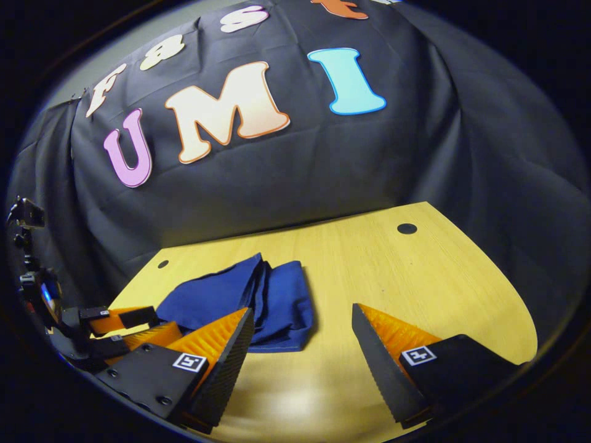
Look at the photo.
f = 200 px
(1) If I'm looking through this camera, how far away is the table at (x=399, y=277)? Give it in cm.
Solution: about 36.3 cm
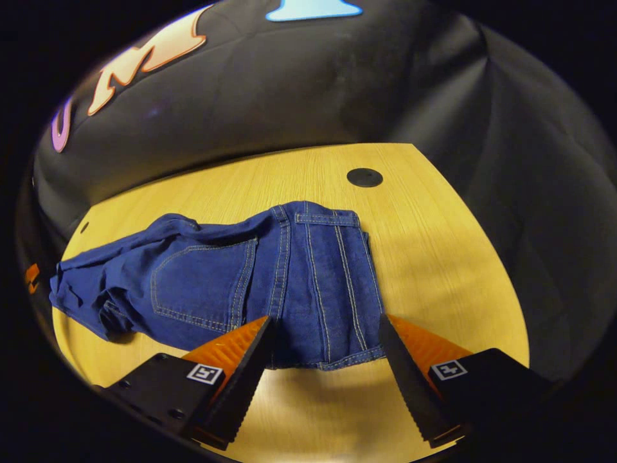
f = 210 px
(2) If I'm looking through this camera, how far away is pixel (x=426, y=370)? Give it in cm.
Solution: about 6.2 cm
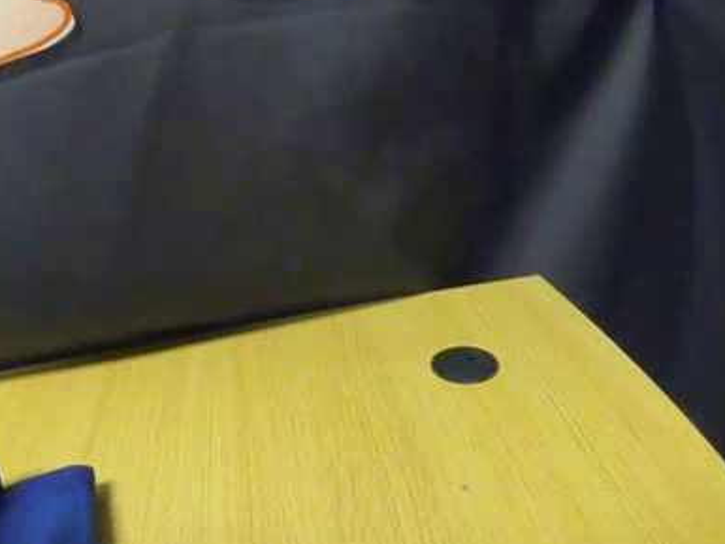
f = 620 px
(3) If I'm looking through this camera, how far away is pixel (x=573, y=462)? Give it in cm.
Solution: about 40.4 cm
